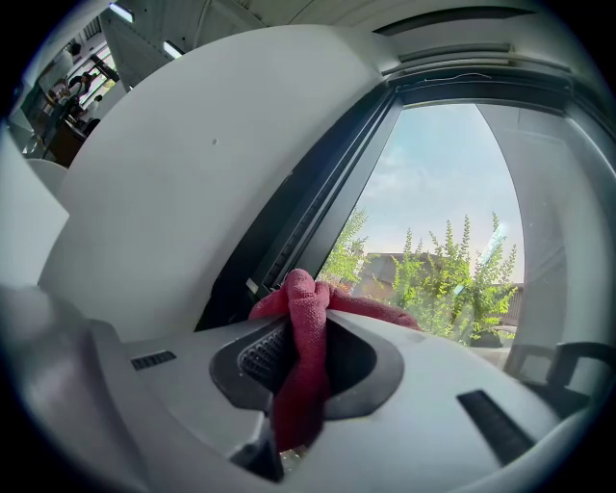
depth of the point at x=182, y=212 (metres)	0.13
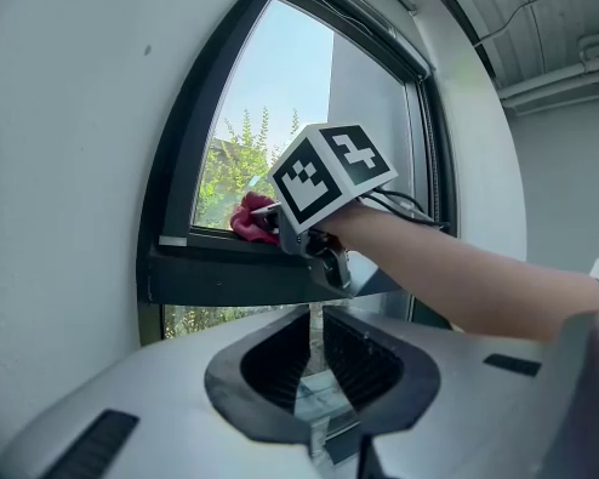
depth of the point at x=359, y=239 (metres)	0.15
